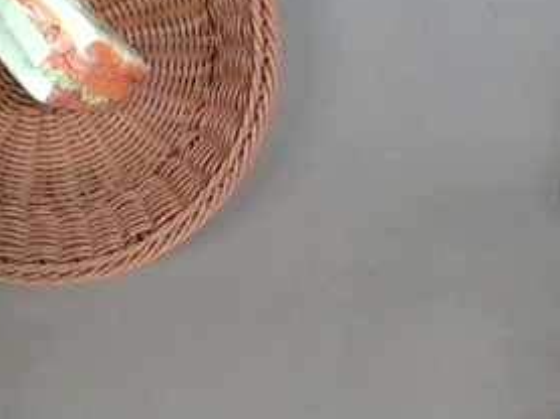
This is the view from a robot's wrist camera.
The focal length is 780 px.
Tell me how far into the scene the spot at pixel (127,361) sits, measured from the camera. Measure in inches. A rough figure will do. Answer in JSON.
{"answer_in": 23}

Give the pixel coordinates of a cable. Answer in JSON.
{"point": null}

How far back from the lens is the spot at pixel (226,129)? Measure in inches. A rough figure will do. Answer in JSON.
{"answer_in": 20}

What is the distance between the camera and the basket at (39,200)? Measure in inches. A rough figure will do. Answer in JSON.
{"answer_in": 21}

